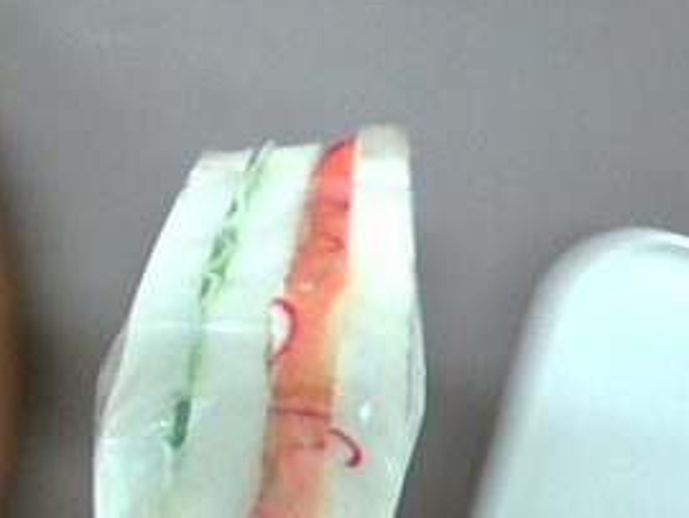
- From where this photo was taken, how far away is the sandwich at (266, 458) in cm? Tell me briefly.
- Depth: 14.4 cm.
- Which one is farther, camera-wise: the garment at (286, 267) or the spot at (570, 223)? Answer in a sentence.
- I can't spot any garment.
